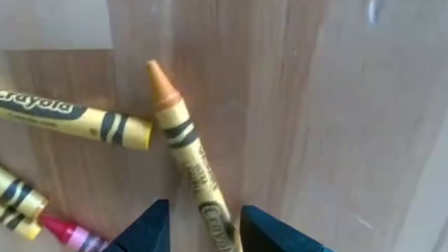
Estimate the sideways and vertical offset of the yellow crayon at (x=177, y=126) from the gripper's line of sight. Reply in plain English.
The lateral and vertical move bringing the gripper in line with the yellow crayon at (x=177, y=126) is 1.2 centimetres to the left and 3.1 centimetres up.
